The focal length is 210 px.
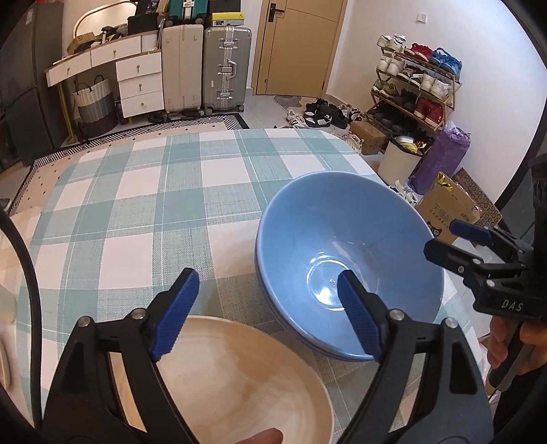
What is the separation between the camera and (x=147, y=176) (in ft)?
0.988

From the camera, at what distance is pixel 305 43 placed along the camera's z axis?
66.65 inches

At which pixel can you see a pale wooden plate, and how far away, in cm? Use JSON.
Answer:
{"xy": [239, 383], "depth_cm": 13.6}

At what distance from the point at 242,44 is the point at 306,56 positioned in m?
1.029

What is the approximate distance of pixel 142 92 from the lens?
1176mm

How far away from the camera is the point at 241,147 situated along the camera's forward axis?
38.4 cm

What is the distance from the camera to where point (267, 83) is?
6.503ft

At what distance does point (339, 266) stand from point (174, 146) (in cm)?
35.7

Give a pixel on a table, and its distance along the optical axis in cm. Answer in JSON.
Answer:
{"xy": [137, 205], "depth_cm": 25.8}

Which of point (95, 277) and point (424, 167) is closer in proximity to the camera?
point (95, 277)

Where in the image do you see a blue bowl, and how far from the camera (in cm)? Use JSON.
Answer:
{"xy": [349, 260], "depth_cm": 22.4}

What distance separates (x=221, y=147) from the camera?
378mm

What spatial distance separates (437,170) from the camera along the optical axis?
3.441ft

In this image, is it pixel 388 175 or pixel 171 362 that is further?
pixel 388 175

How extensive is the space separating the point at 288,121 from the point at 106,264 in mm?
1622

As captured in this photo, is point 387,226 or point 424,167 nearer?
point 387,226

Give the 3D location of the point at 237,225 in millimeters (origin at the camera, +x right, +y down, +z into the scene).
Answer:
(-37, 15, 257)

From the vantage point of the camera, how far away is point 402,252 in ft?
0.624

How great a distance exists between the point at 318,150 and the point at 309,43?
2188 millimetres

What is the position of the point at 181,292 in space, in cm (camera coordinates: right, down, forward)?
(-3.8, 3.5, 8.2)
